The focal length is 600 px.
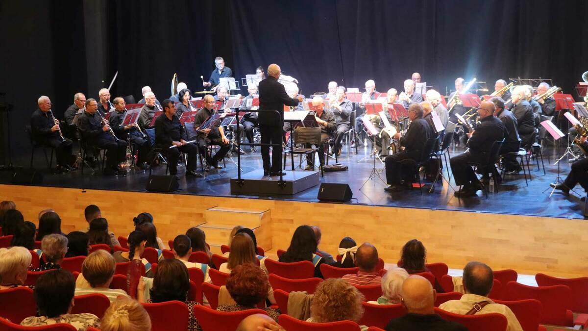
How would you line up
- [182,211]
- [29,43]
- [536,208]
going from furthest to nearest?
1. [29,43]
2. [182,211]
3. [536,208]

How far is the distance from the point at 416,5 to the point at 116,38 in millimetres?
7375

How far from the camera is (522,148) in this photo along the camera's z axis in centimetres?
857

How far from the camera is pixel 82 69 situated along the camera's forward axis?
46.4ft

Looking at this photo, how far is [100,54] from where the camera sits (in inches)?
579

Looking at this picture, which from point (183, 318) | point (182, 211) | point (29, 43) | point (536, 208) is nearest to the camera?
point (183, 318)

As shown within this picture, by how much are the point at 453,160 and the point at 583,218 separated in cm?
185

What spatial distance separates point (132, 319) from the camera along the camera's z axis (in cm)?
239

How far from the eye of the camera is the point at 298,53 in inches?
597

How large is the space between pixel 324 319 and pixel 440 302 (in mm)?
996

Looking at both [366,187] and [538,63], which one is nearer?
[366,187]

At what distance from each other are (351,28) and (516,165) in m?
7.01

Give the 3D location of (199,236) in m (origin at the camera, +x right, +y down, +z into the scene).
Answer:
(-0.75, 0.56, 4.79)

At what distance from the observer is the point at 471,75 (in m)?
13.2

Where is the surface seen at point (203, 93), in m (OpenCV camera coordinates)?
(-2.27, -1.78, 14.95)

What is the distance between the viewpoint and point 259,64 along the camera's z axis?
15344 millimetres

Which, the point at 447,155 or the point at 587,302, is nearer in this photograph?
the point at 587,302

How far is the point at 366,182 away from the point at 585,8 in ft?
22.3

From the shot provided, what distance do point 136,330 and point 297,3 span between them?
13.5m

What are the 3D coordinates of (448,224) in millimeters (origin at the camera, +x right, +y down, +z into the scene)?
(1639, 625, 6379)

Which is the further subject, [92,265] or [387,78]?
[387,78]

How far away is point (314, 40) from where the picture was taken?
49.1ft

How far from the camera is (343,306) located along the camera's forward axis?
279 cm
